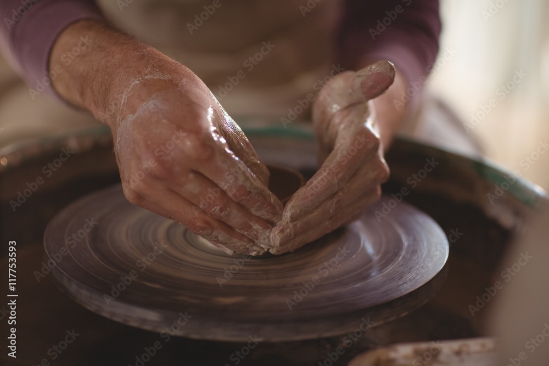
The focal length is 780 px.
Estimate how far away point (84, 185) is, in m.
0.780
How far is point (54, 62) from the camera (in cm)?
75.4
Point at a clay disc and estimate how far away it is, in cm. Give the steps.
Location: (236, 283)
Edges: (55, 267), (431, 278)
Size in the image = √((431 − 55)² + (278 − 267)²) = 376 px
Real size ≈ 27.5 cm
Distance from the camera = focal length × real size ÷ size in the image = 780 × 27.5 ÷ 376 = 57.0 cm
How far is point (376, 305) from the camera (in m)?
0.535
